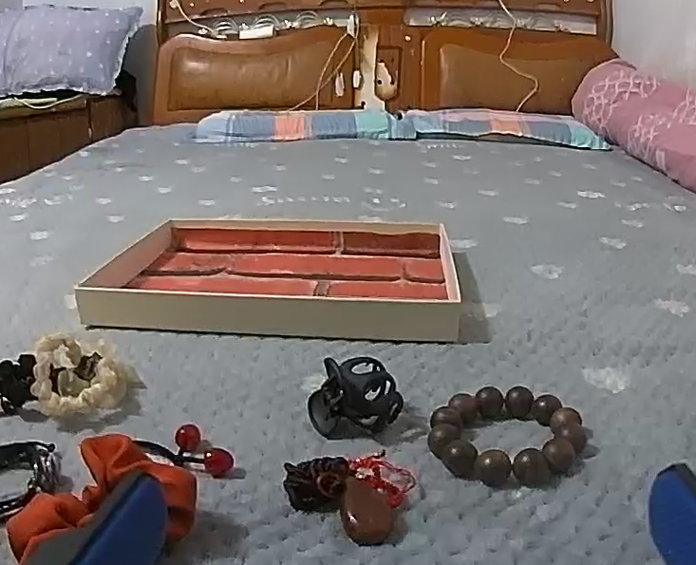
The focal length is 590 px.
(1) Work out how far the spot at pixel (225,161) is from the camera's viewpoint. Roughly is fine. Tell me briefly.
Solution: 1.4 m, roughly.
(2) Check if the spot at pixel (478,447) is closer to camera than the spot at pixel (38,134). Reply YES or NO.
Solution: YES
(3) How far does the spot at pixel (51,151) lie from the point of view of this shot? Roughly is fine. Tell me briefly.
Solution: Roughly 2.0 m from the viewpoint.
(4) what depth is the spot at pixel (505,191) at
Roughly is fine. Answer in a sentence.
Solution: That's 1.0 m.
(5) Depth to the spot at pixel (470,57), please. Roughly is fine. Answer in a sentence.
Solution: The camera is 2.0 m from the spot at pixel (470,57).
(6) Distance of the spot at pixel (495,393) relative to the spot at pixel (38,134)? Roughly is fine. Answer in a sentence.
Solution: The distance is about 2.1 m.
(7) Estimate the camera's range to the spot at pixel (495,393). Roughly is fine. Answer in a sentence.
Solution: I'd estimate 0.4 m.
